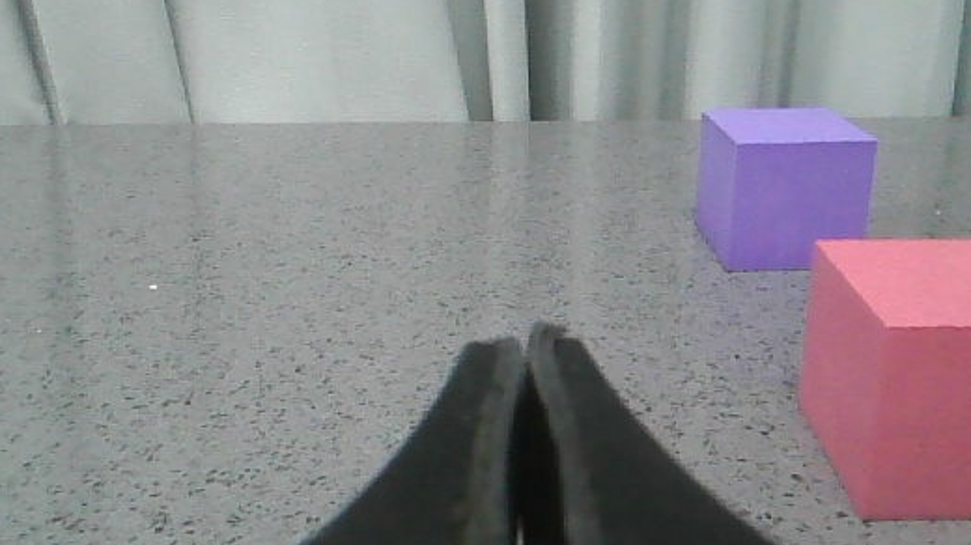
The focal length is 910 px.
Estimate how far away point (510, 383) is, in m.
0.101
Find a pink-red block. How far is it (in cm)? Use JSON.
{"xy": [956, 368], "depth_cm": 23.6}
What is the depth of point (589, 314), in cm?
36.9
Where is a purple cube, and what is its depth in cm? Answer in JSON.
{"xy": [783, 172], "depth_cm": 39.3}
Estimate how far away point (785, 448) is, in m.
0.281
